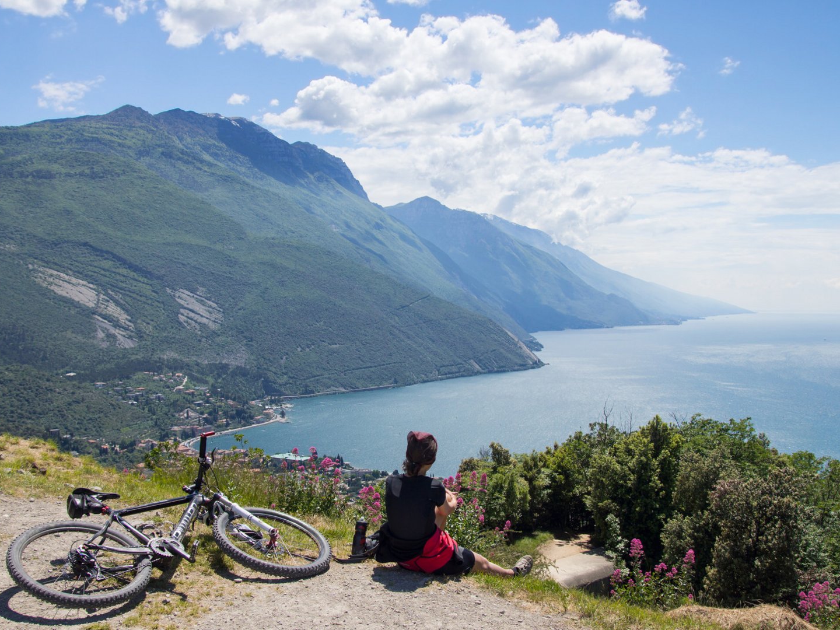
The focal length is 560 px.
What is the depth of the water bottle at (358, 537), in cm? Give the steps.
Edge pixels: (361, 518), (357, 555)
Actual size: about 37.6 cm
Size in the image = sqrt((361 - 357)^2 + (555 - 518)^2) = 37 px
Depth = focal length * actual size / size in the image = 560 * 37.6 / 37 = 569.1 cm
